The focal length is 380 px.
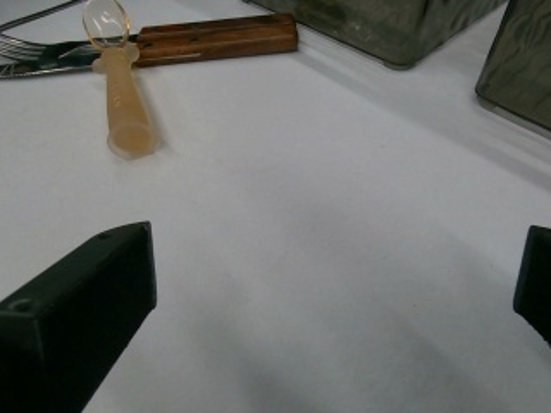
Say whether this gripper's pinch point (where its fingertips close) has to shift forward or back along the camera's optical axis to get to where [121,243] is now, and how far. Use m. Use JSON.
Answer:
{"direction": "back", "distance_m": 0.034}

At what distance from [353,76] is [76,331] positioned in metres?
0.187

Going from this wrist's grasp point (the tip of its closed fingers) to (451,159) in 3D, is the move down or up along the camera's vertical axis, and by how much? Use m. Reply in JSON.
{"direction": "up", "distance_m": 0.028}

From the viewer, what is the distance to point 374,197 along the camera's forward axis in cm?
15.4

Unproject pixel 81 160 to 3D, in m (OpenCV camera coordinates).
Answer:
(-0.093, -0.022, 0.184)

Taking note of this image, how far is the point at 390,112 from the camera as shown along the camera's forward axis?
0.607 feet

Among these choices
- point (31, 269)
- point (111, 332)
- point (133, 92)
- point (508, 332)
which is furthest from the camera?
point (133, 92)

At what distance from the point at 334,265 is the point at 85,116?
15.8cm

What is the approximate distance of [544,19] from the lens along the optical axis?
14.2 cm

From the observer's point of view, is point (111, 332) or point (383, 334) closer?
point (111, 332)

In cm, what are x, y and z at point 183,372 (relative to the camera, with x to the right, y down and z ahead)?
(-2.9, 5.2, 11.9)

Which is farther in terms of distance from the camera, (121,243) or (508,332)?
(508,332)

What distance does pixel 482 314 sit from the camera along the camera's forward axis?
12.0 cm

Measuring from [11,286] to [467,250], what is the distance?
0.171 m

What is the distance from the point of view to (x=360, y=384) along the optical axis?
0.365ft

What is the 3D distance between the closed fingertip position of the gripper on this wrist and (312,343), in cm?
3.9

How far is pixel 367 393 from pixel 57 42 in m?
0.283

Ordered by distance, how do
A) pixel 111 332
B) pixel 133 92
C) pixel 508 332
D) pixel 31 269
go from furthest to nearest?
pixel 133 92
pixel 31 269
pixel 508 332
pixel 111 332

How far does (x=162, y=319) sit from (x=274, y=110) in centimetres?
11.5

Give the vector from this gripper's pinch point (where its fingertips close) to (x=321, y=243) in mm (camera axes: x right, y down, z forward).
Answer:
(3, 8, 31)

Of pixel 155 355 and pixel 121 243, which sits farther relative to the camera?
pixel 155 355

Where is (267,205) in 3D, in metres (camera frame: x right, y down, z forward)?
(-0.003, 0.000, 0.157)

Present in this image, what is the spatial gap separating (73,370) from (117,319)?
0.013 meters

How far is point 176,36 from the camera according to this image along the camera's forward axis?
0.230 meters

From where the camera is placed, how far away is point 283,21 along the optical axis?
22.7 centimetres

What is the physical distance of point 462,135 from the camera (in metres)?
0.171

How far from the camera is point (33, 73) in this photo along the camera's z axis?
0.750ft
